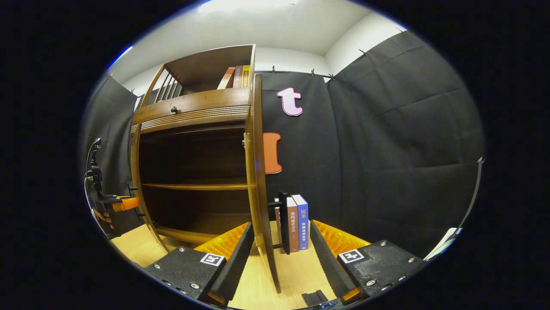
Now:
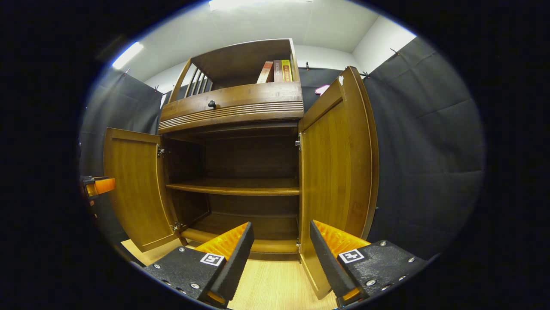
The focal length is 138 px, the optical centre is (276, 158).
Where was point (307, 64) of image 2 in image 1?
[273, 68]
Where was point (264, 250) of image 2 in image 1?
hidden
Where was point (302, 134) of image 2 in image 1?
[246, 134]
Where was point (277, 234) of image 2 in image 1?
hidden
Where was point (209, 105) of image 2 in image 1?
[172, 110]
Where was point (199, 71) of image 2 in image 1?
[170, 76]
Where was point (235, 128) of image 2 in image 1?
[193, 130]
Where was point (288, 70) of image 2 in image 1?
[247, 75]
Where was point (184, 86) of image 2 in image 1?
[156, 90]
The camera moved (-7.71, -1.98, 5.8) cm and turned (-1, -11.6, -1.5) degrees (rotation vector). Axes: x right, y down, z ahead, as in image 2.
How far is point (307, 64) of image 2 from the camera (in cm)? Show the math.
Same point in image 1: (273, 68)
Lens distortion: too large to triangulate
Estimated depth ≈ 103.9 cm
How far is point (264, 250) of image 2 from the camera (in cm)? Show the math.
Same point in image 1: hidden, so can't triangulate
Estimated depth ≈ 42.9 cm
